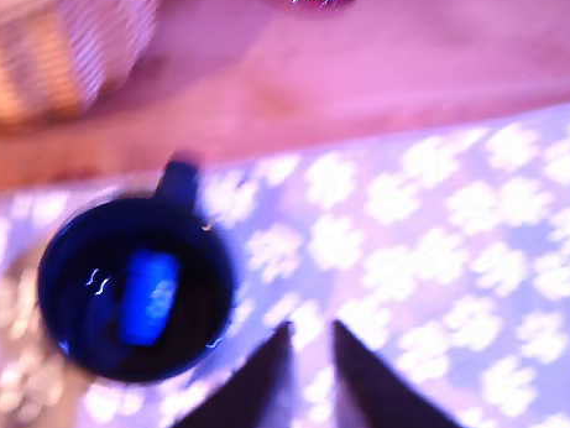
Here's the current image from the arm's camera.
From the surface at (437, 17) to the surface at (192, 296) it is 290mm.
Of the surface at (233, 123) and the surface at (178, 170), the one sitting further away is the surface at (233, 123).
The camera is separated from the surface at (361, 182) by 368mm.
The z-distance from the camera to the surface at (192, 296) is 295mm.
From the viewpoint of this photo, the surface at (200, 142) is 359mm away.
The distance separating the surface at (200, 142) and the surface at (198, 267) is roughly 107mm.
